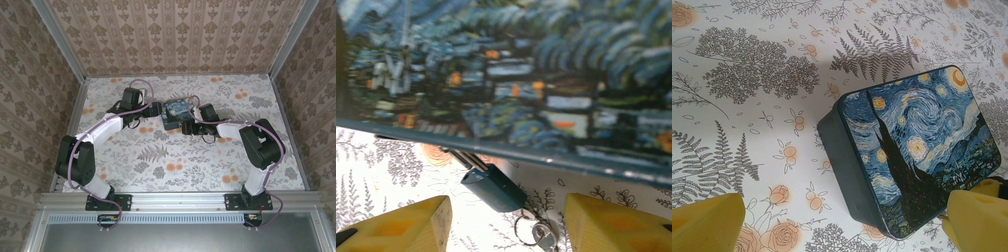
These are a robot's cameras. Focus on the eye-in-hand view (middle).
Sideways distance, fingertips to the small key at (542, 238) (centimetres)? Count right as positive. 1.8
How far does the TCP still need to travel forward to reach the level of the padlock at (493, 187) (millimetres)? 7
